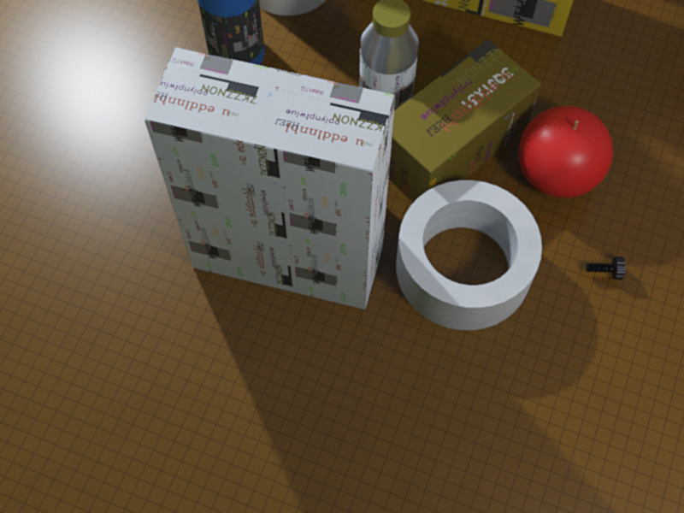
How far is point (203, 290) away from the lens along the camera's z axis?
0.799 m

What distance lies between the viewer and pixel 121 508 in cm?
72.2

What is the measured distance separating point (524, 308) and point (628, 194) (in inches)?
5.76

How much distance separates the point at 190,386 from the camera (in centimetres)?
76.3

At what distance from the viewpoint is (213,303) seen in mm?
794

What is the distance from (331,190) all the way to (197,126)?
94mm

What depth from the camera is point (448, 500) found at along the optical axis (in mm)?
724

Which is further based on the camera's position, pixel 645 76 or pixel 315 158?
pixel 645 76

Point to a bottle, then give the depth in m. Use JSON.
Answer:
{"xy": [389, 51], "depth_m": 0.785}

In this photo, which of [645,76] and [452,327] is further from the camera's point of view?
[645,76]

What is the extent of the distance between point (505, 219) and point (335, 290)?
5.87 inches

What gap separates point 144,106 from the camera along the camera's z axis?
879 mm

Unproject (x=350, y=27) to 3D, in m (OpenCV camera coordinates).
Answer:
(0.009, -0.218, 0.918)

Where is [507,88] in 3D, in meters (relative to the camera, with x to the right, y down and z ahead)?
(0.138, -0.141, 0.806)

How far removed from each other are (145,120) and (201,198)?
0.094 meters

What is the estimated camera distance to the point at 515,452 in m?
0.740

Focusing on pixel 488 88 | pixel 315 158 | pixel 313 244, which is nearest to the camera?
pixel 315 158

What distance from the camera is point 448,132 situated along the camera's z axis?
0.787m
